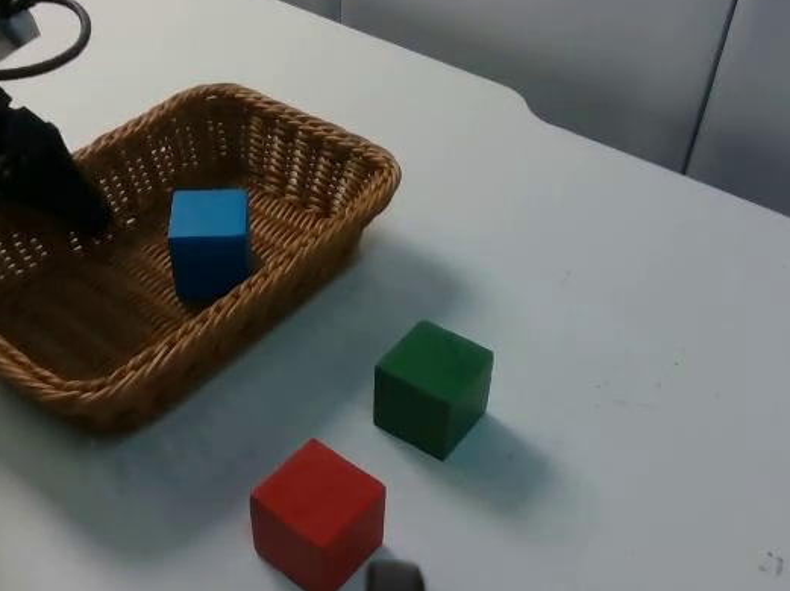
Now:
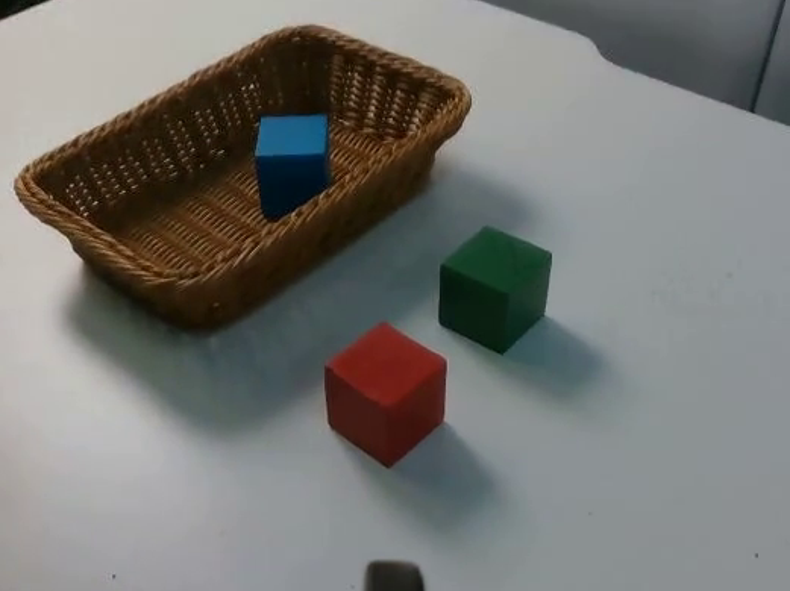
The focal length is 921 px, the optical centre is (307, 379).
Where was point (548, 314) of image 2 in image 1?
[489, 410]
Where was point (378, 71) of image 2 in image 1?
[300, 137]
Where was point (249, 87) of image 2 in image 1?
[160, 150]
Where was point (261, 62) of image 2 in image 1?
[173, 123]
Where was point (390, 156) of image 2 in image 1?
[316, 239]
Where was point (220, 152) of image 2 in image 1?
[130, 221]
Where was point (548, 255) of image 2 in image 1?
[489, 354]
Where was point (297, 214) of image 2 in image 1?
[217, 309]
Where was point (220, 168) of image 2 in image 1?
[130, 241]
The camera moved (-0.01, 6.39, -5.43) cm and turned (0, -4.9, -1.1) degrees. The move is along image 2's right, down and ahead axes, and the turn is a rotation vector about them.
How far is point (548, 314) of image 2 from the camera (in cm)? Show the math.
In image 1: (489, 410)
Lens distortion: small
Without the rotation = (489, 410) rotated by (0, 4.9, 1.1) degrees = (572, 415)
Shift in y = 415 − 314 = 101 px
Pixels from centre = 415 − 379 = 36 px
Depth = (focal length × move down − pixels from centre × move ahead) ÷ shift = (921 × 6.39 − 36 × (-5.43)) ÷ 101 = (5885.19 − (-195.48)) ÷ 101 = 6080.67 ÷ 101 = 60.2 cm
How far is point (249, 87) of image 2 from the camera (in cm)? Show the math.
In image 1: (160, 150)
Lens distortion: small
Without the rotation = (160, 150) rotated by (0, 4.9, 1.1) degrees = (244, 150)
Shift in y = 150 − 87 = 63 px
Pixels from centre = 150 − 379 = -229 px
Depth = (focal length × move down − pixels from centre × move ahead) ÷ shift = (921 × 6.39 − (-229) × (-5.43)) ÷ 63 = (5885.19 − 1243.47) ÷ 63 = 4641.72 ÷ 63 = 73.7 cm
